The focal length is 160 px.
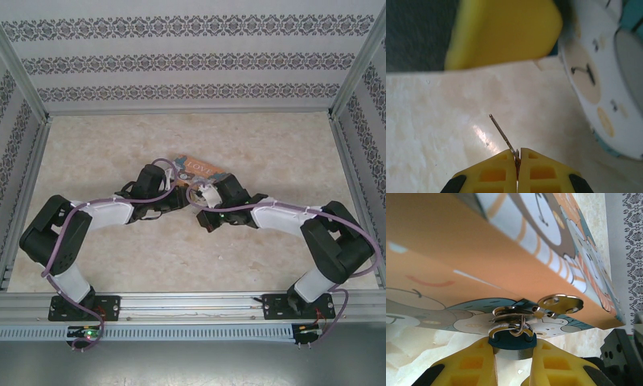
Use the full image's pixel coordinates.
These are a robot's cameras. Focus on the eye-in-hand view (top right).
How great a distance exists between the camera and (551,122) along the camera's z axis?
0.413 ft

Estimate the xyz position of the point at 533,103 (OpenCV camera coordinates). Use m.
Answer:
(0.016, 0.004, 0.134)

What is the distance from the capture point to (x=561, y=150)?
0.120 m

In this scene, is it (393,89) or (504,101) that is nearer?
(504,101)

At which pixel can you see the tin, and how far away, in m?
(603, 80), 0.058 m

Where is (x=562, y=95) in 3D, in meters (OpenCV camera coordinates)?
(0.038, -0.002, 0.125)

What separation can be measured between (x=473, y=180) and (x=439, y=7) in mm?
57

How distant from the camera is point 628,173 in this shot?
0.103 m

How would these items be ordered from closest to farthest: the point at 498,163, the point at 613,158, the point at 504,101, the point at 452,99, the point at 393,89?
the point at 498,163 → the point at 613,158 → the point at 504,101 → the point at 452,99 → the point at 393,89

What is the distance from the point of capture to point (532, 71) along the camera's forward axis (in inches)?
5.42

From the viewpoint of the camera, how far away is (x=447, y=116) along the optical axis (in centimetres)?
16.6

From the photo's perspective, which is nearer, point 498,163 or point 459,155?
point 498,163

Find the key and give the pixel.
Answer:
(502, 133)

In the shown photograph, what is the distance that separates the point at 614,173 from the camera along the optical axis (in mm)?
105

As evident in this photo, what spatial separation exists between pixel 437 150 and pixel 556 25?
16.8cm

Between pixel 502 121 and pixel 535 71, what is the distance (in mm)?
53

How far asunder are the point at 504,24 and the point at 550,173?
6.2 cm

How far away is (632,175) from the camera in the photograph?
4.01 inches

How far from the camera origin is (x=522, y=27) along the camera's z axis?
4.5 centimetres
